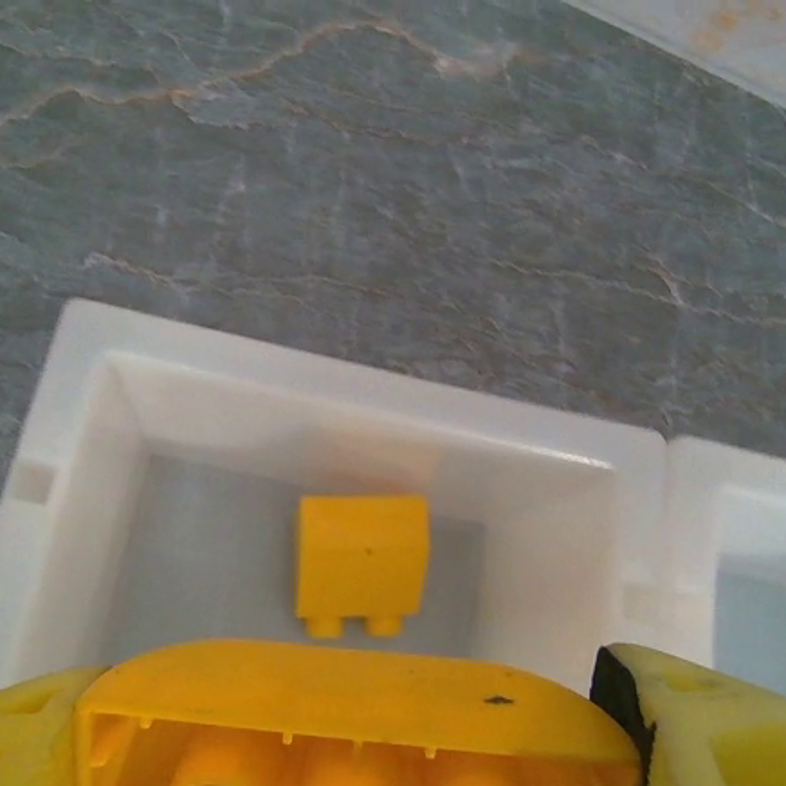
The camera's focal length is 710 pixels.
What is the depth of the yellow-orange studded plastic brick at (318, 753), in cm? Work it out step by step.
Actual size: about 5.5 cm
Edges: (78, 753), (635, 753)
Size in the image = 635 - 78 = 557 px
Distance from the camera = focal length * actual size / size in the image = 710 * 5.5 / 557 = 7.0 cm
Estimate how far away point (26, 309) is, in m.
0.208
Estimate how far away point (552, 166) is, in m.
0.253
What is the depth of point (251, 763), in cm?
6.8
